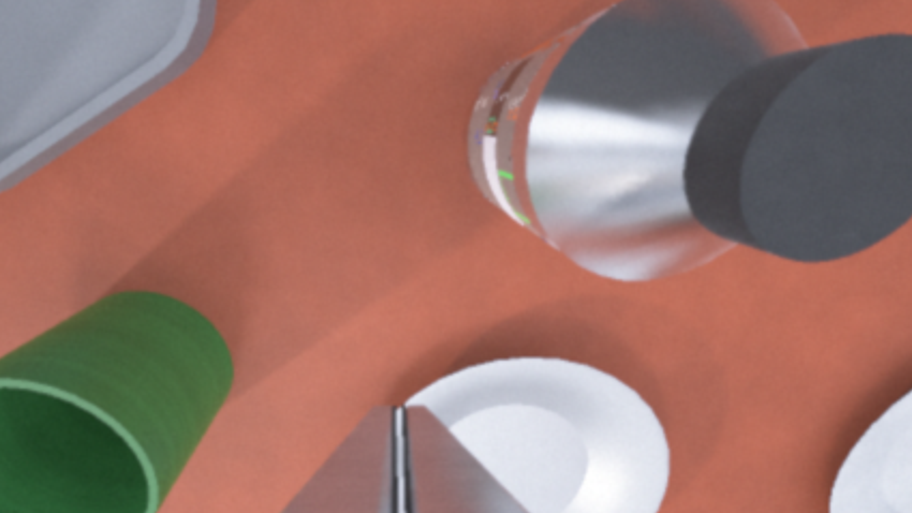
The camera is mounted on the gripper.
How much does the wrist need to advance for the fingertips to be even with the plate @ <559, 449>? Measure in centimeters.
11.8cm.

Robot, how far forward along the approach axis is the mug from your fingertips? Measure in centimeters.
8.2cm.

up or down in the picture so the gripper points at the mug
Down.

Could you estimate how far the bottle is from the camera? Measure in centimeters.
6.0cm.

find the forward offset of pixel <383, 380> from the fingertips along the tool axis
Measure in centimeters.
12.0cm.

